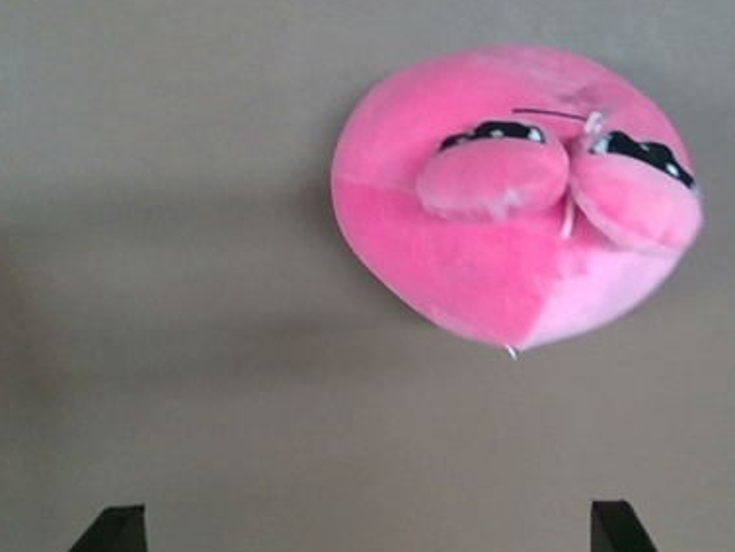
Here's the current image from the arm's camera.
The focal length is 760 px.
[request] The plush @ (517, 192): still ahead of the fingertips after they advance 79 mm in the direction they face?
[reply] Yep.
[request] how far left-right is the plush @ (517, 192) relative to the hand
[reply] Best guess: 4.8 cm right.
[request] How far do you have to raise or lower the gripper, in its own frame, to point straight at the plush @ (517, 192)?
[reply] The gripper should go 6.3 cm up.
